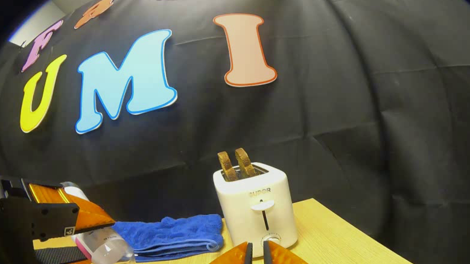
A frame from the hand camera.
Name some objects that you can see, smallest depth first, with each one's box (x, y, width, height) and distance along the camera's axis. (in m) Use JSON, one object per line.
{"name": "white toaster", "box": [213, 162, 84, 95], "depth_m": 0.288}
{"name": "toasted bread slice", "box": [217, 151, 21, 30], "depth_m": 0.367}
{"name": "blue towel", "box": [113, 214, 110, 48], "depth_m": 0.368}
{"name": "toasted bread slice", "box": [235, 148, 23, 30], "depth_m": 0.376}
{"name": "blue letter M", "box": [75, 30, 102, 104], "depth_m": 0.416}
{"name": "orange letter I", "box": [213, 13, 64, 74], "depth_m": 0.501}

